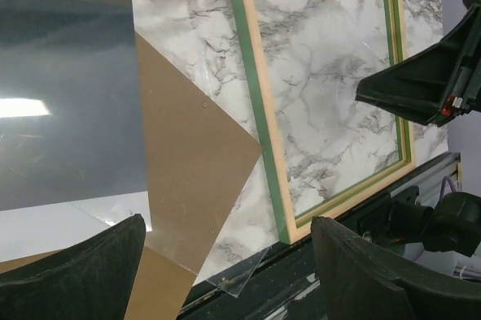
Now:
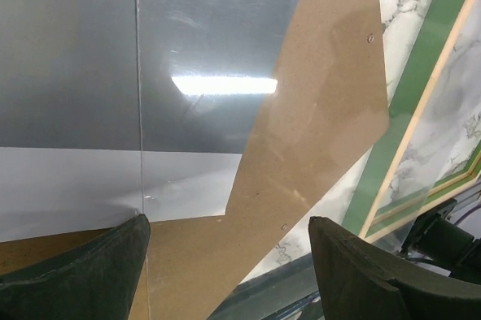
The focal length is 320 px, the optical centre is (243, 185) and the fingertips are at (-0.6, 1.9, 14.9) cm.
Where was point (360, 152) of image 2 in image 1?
[249, 169]
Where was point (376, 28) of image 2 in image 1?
[204, 98]
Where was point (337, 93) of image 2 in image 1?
[199, 139]
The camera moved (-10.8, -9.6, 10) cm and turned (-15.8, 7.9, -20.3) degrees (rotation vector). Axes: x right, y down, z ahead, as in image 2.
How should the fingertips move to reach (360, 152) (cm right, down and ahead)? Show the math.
Same point in image 1: (249, 169)
Lens distortion: small
With the camera's turn undone = (249, 169) rotated by (15.8, -7.9, 20.3) degrees = (226, 74)
Shift in x = 226 - 360 = -134 px
Pixels from centre = 226 - 243 = -17 px
Depth = (focal length * move right - pixels from centre * move ahead) / shift = (320 * (-10.8) - (-17) * 10) / (-134) = (-3456 - (-170)) / (-134) = -3286 / (-134) = 24.5 cm
Right of the camera = (x - centre x) * depth / focal length = (360 - 243) * 24.5 / 320 = 9.0 cm
Down from the camera = (y - centre y) * depth / focal length = (152 - 185) * 24.5 / 320 = -2.5 cm
Offset = (right, down, depth) - fingertips = (9.0, -2.5, 24.5) - (-0.6, 1.9, 14.9) = (9.6, -4.4, 9.6) cm
Between the fingers? no
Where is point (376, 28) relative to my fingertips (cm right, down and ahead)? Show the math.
Same point in image 1: (204, 98)
Lens distortion: small
With the camera's turn undone = (204, 98) rotated by (15.8, -7.9, 20.3) degrees = (206, -27)
Shift in x = 206 - 376 = -170 px
Pixels from centre = 206 - 243 = -37 px
Depth = (focal length * move right - pixels from centre * move ahead) / shift = (320 * (-10.8) - (-37) * 10) / (-170) = (-3456 - (-370)) / (-170) = -3086 / (-170) = 18.2 cm
Right of the camera: about 7.6 cm
Down from the camera: about -9.1 cm
Offset = (right, down, depth) - fingertips = (7.6, -9.1, 18.2) - (-0.6, 1.9, 14.9) = (8.2, -11.0, 3.3) cm
Between the fingers? no
